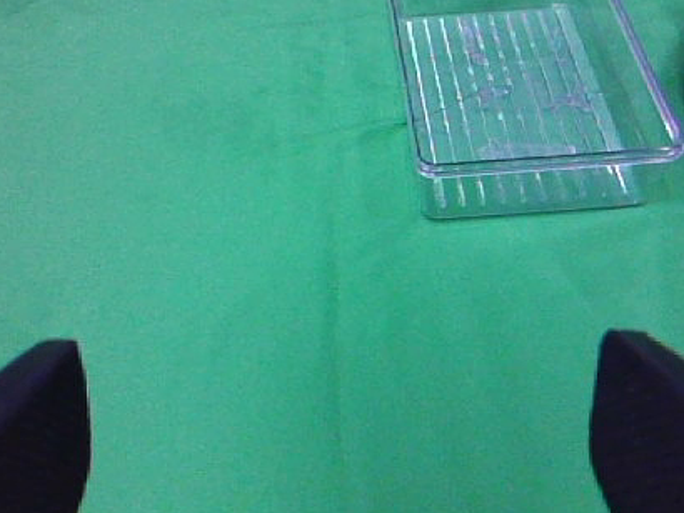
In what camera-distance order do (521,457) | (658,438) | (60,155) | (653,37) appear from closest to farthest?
(658,438)
(521,457)
(60,155)
(653,37)

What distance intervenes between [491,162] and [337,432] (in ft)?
0.49

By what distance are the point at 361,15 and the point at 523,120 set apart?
14.0 cm

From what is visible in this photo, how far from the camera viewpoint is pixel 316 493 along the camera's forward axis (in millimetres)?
364

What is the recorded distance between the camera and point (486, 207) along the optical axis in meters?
0.44

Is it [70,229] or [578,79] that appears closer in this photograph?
[70,229]

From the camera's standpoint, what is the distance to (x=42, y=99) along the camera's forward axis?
1.664 feet

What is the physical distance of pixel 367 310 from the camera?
41.4cm

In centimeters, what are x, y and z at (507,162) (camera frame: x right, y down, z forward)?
(8.3, -4.7, 40.9)

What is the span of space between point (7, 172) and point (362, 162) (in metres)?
0.20

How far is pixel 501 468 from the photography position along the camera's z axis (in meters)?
0.37

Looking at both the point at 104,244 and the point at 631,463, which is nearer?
the point at 631,463

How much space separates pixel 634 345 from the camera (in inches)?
4.43

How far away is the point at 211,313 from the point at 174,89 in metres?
0.17

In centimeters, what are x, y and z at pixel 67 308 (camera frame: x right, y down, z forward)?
(-13.8, 2.6, 42.0)

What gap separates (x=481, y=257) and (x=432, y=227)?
0.03m

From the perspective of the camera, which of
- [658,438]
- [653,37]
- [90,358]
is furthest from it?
[653,37]

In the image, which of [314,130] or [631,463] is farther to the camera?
[314,130]

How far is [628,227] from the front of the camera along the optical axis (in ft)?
1.44

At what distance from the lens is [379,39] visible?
0.53 m

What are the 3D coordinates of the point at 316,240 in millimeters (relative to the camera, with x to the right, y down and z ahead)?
(-14, -9, 440)

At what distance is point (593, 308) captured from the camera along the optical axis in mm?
411

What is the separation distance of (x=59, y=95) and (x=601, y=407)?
46.0cm
